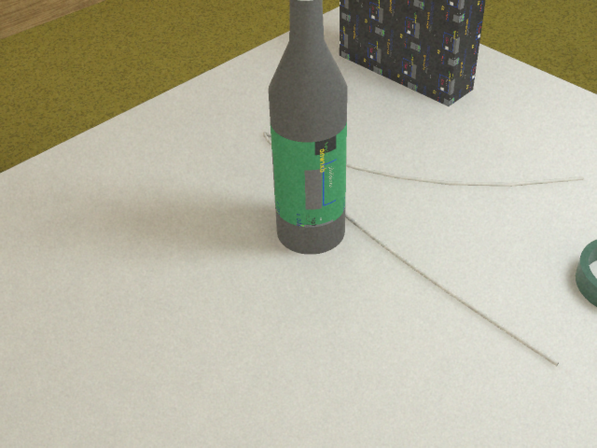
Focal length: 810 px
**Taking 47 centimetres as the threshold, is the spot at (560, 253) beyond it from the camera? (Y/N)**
Y

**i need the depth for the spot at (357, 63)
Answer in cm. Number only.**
115.5

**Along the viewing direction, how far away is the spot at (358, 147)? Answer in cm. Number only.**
101.1

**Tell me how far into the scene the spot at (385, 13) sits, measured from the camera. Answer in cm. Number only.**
106.7

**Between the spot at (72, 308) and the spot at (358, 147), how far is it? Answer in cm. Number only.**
40.1

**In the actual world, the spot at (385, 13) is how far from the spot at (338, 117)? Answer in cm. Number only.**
35.5

